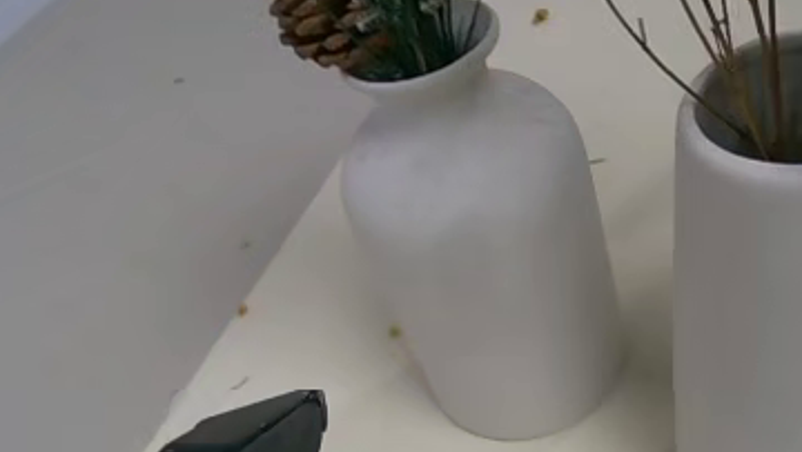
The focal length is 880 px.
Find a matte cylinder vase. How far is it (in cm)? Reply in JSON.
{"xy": [468, 185], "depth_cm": 23.1}
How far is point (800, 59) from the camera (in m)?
0.190
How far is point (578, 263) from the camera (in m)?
0.259
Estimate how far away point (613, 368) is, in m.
0.302
